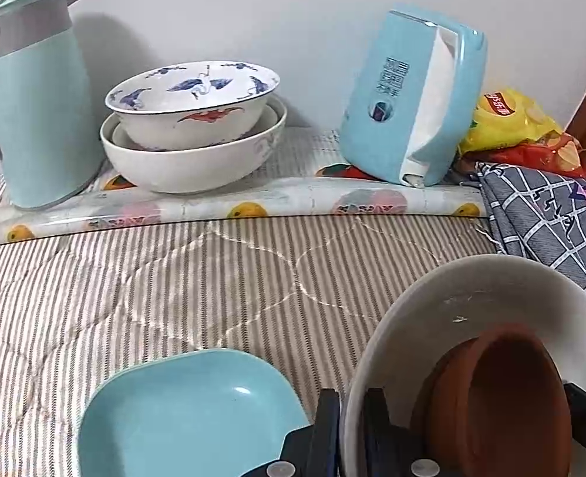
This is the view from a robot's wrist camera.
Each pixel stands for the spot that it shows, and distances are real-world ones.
**Can you measure pixel x=395, y=379 to pixel x=518, y=365?**
~0.049 m

**Is pixel x=338, y=12 farther from the camera than pixel x=485, y=406, or is it the other way around?**
pixel x=338, y=12

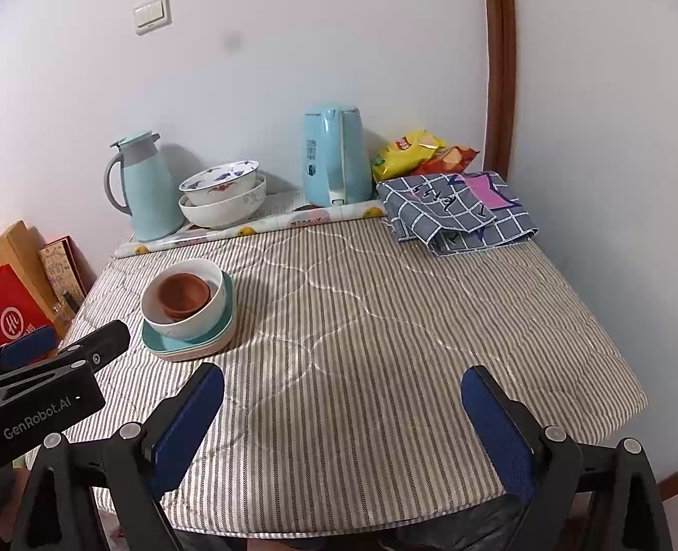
**Can you measure pixel x=212, y=98 to pixel x=186, y=518?**
~0.757 m

**Is pixel x=220, y=526 farther from the camera than pixel x=379, y=220, or is it the other way around?**
pixel x=379, y=220

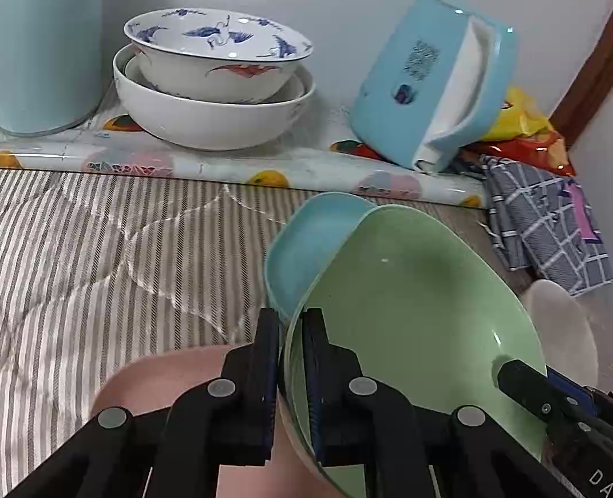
**Can you measure pixel x=252, y=254 to pixel x=130, y=235?**
~0.095 m

**Is pixel x=264, y=435 farther from the camera than pixel x=52, y=236, or is it the other way around?**
pixel x=52, y=236

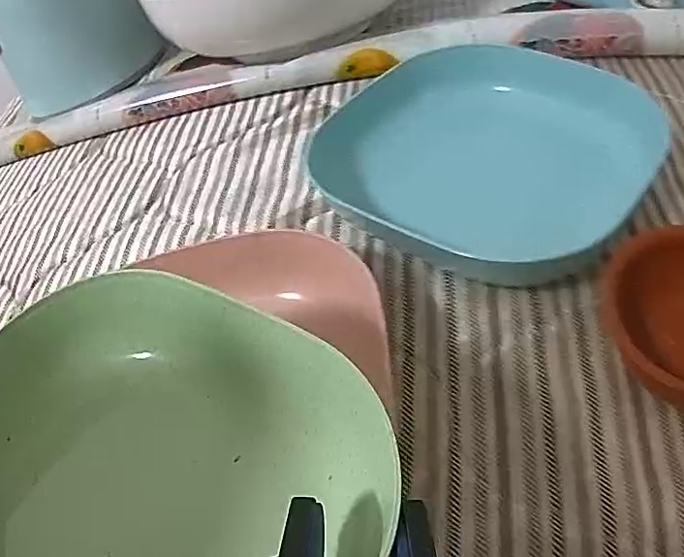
**Can you measure pixel x=242, y=145 to pixel x=420, y=315?**
~0.162 m

**Is pixel x=667, y=364 farther from the camera than pixel x=15, y=186, or is it the other way around?**
pixel x=15, y=186

